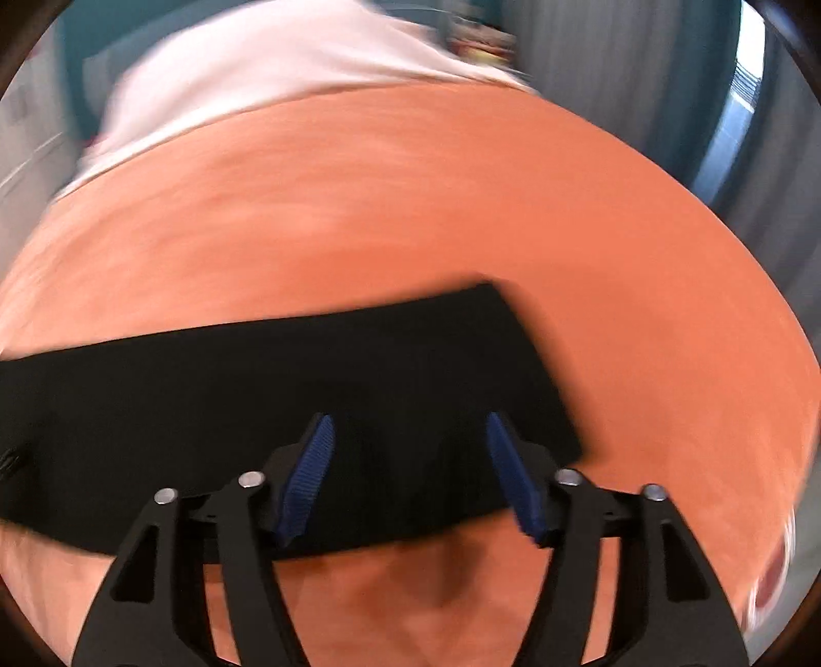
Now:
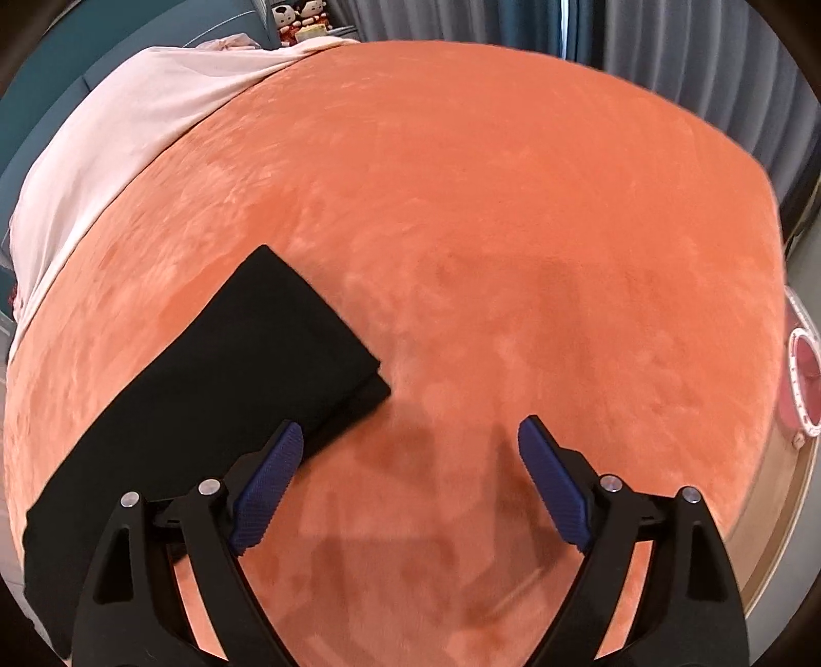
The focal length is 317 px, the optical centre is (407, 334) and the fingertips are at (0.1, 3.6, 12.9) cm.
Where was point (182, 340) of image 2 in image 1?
[320, 318]
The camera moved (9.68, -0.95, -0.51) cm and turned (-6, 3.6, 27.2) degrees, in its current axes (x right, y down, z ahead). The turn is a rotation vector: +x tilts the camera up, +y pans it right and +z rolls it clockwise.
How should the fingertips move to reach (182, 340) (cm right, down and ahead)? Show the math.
Match in image 1: (320, 318)
Lens distortion: too large to triangulate
Depth by eye ~ 17.4 cm
Right of the camera ~ -15.1 cm
Down from the camera ~ 0.5 cm
Offset = (right, down, depth) - fingertips = (-15.1, 0.5, 17.4) - (0.1, 3.6, 12.9) = (-15.2, -3.1, 4.5) cm
Between the fingers? no
